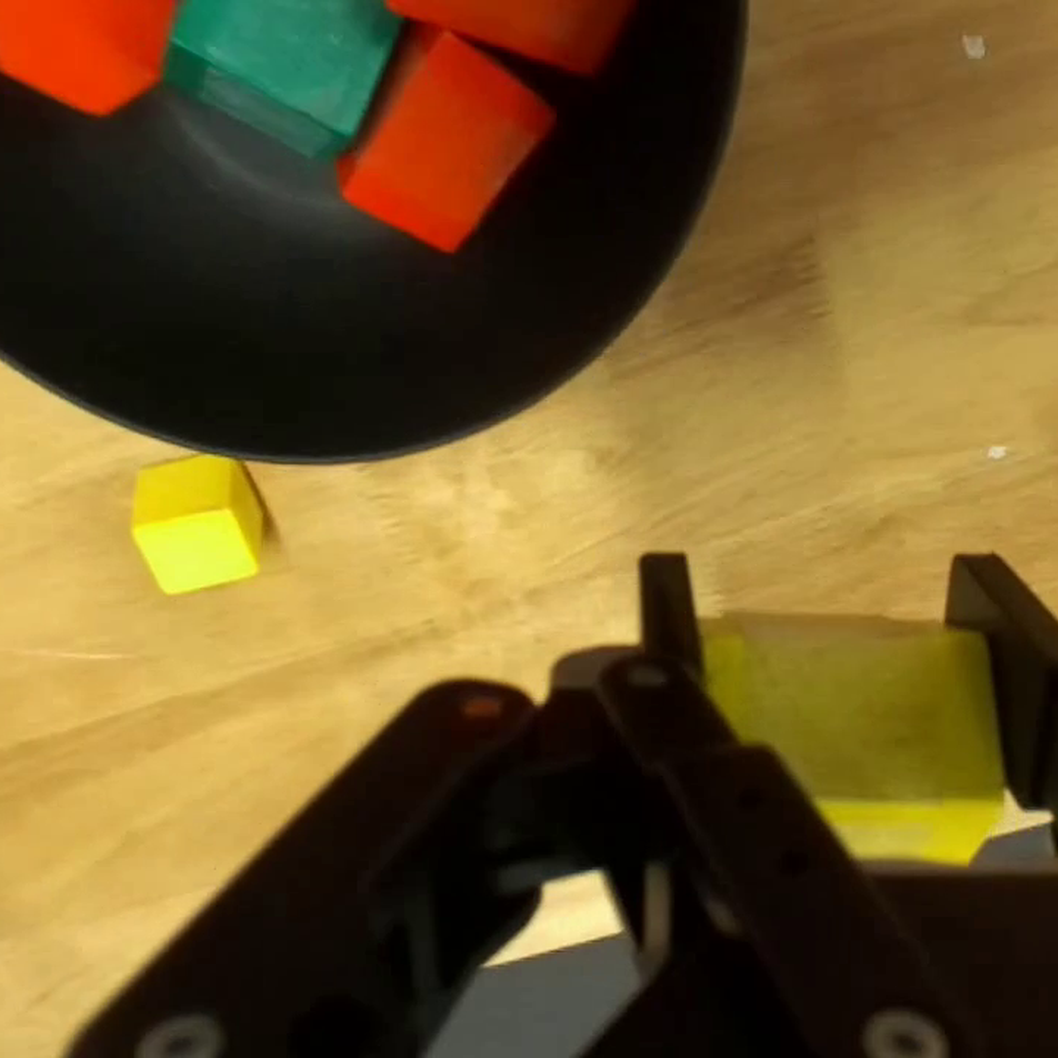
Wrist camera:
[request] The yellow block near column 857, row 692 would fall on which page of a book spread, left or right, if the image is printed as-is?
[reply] right
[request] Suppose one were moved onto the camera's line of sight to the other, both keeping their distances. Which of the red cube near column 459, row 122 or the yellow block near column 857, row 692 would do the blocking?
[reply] the yellow block
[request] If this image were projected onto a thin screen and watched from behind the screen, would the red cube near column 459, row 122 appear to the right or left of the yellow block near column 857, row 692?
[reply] right
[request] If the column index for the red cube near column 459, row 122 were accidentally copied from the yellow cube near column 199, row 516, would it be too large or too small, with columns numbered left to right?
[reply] too small
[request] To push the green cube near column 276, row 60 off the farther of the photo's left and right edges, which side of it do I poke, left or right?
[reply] left
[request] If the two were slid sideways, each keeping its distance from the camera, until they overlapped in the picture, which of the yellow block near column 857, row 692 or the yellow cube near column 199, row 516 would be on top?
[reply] the yellow block
